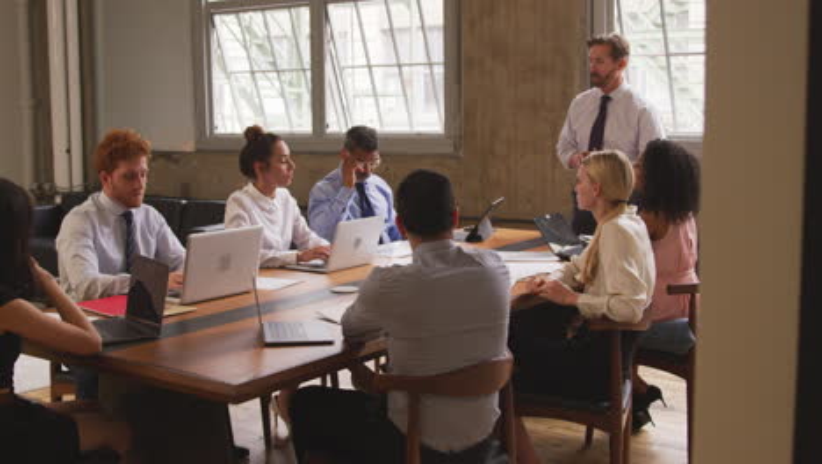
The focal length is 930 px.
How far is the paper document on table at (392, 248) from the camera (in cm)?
444.5
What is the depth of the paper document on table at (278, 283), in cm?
360.3
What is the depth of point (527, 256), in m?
4.215
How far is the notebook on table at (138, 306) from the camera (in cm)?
278.5
